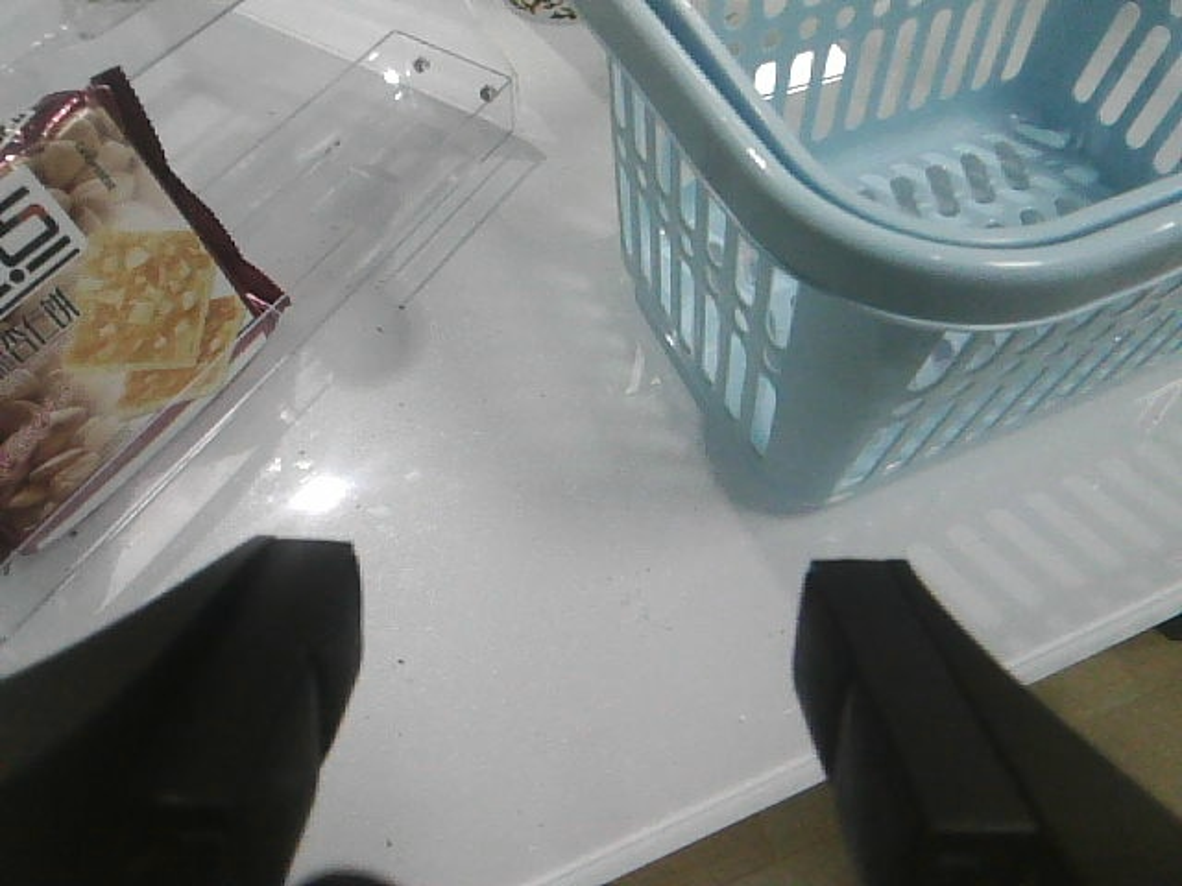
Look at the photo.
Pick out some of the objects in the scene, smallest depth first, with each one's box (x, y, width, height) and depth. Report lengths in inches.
1. light blue plastic basket: [580, 0, 602, 509], 7.8 in
2. brown snack package: [0, 70, 286, 486], 13.4 in
3. clear plastic tray: [0, 0, 513, 641], 19.1 in

